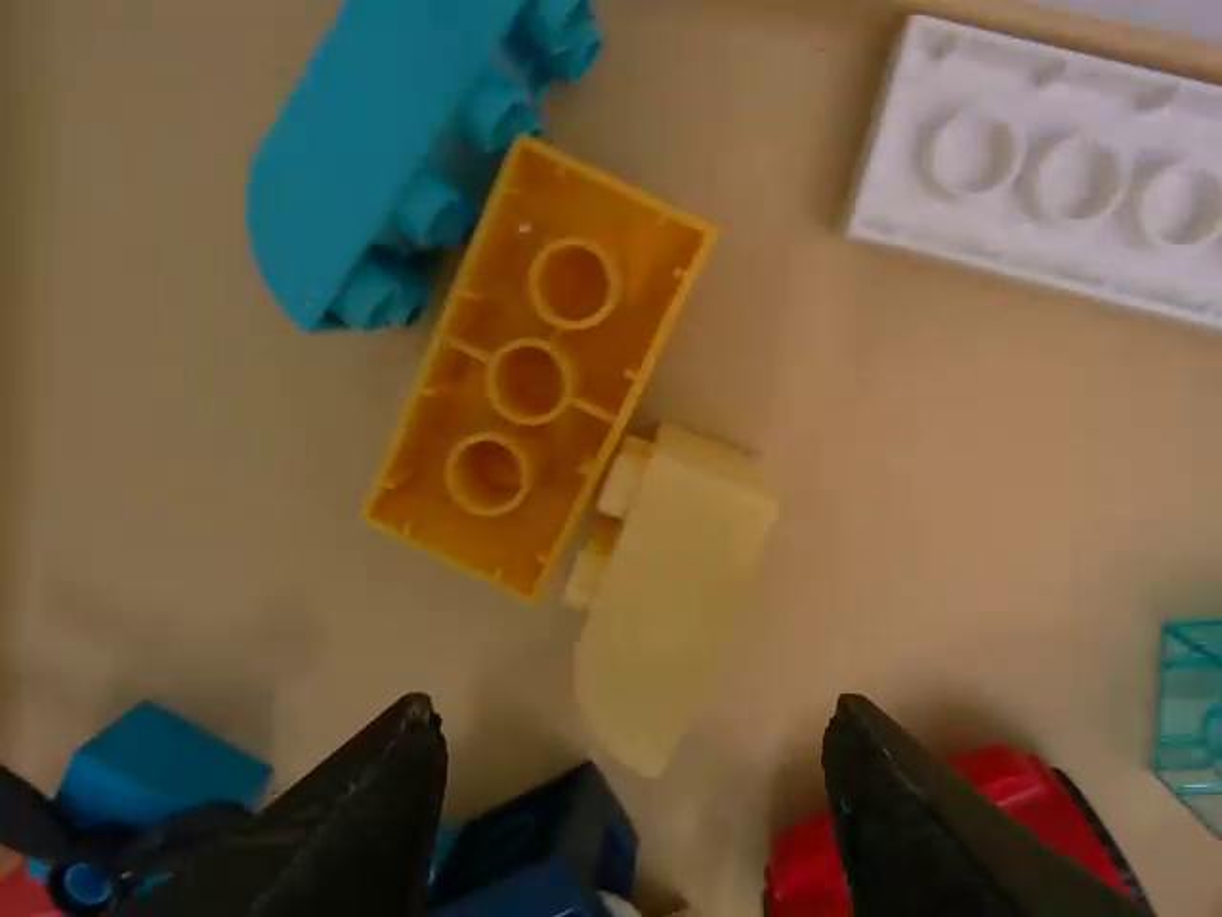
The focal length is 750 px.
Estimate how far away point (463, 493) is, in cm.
11.9
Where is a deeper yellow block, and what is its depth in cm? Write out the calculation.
Location: (579, 268)
Edges: (441, 554), (618, 181)
Size in the image = √((618 − 441)² + (554 − 181)²) = 413 px
Actual size ≈ 6.4 cm
Depth = focal length × actual size ÷ size in the image = 750 × 6.4 ÷ 413 = 11.6 cm
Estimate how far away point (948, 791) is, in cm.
6.7
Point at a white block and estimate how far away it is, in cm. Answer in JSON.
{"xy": [1028, 161], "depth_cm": 11.4}
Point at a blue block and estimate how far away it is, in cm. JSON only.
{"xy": [558, 845], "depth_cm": 12.9}
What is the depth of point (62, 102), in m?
0.133
